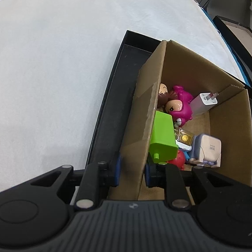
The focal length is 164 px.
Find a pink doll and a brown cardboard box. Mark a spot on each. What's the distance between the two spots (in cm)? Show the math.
Pink doll: at (179, 105), depth ≈ 20.5 cm
Brown cardboard box: at (233, 128), depth ≈ 19.7 cm
Offset across the image ≈ 8.7 cm
Depth offset = 20.5 - 19.7 = 0.8 cm
Total distance = √(offset across the image² + depth offset²) = √(8.7² + 0.8²) = 8.7 cm
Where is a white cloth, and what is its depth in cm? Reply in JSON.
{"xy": [35, 69], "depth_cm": 20.5}
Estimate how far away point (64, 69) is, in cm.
21.8
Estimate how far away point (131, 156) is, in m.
0.133
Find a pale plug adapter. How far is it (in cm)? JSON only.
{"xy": [203, 104], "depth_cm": 20.6}
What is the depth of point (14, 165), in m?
0.155
